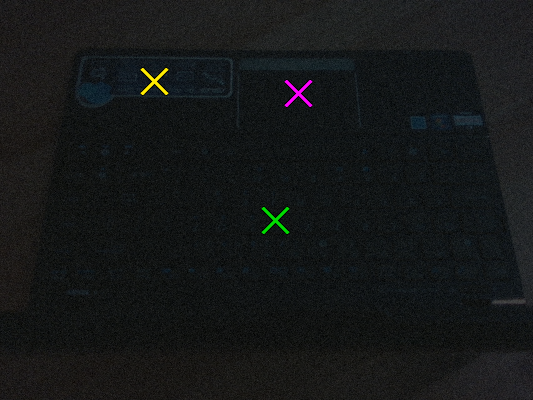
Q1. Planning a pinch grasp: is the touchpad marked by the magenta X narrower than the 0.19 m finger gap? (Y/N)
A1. Y.

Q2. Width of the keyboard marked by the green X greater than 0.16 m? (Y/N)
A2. N.

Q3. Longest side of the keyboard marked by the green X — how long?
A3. 0.296 m.

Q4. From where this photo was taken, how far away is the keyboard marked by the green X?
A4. 0.330 m.

